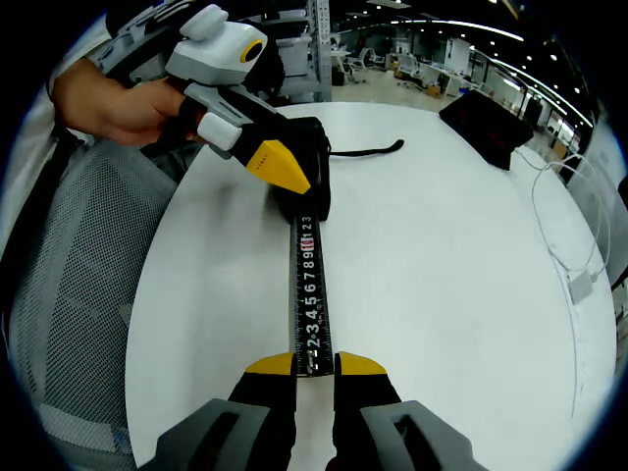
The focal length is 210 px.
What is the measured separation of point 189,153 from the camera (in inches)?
43.62

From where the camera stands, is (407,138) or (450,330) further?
(407,138)

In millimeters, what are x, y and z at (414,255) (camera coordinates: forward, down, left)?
(179, 5, -92)

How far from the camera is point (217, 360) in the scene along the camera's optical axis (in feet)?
0.443

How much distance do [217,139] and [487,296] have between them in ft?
0.902

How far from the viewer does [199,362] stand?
0.133 metres

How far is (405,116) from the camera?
362 mm

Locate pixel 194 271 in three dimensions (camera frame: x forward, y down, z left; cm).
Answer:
(17.9, 2.1, 12.0)

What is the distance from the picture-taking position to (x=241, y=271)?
0.178 meters

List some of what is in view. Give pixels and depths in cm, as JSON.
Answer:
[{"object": "blade", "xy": [309, 285], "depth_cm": 13.2}]

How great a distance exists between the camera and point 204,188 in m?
0.249

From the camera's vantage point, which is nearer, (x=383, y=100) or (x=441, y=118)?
(x=441, y=118)

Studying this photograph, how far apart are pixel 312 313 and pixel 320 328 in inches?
0.40

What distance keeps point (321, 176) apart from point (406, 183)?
129 millimetres

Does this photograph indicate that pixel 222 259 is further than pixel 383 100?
No

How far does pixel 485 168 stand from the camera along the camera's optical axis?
10.45 inches

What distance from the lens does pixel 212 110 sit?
0.373ft

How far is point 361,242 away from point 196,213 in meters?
0.196
